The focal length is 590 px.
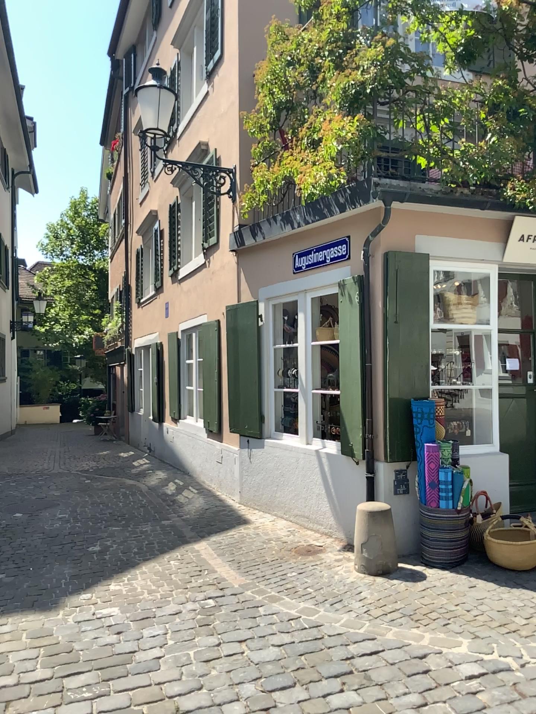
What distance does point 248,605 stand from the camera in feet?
12.7

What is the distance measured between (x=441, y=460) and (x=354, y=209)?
2155 millimetres

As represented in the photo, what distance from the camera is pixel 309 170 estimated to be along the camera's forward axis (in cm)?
483

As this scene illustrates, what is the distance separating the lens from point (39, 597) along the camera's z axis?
4.22 meters

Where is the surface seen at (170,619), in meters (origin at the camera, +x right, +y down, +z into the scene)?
(-0.62, 1.66, 3.72)

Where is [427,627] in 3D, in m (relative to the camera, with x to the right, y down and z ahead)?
(0.92, 1.59, 3.46)

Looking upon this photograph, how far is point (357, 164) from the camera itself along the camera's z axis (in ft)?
16.1

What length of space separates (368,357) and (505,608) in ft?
6.79

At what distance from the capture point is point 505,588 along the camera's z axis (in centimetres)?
408

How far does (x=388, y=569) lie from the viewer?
4.38 m

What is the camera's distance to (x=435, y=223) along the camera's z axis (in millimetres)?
4977

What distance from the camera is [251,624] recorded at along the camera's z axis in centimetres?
359

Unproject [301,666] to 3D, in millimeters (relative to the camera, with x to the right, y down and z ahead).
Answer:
(169, 1625, 3096)

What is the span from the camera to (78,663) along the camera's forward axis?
322 centimetres

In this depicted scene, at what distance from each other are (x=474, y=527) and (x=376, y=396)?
125cm
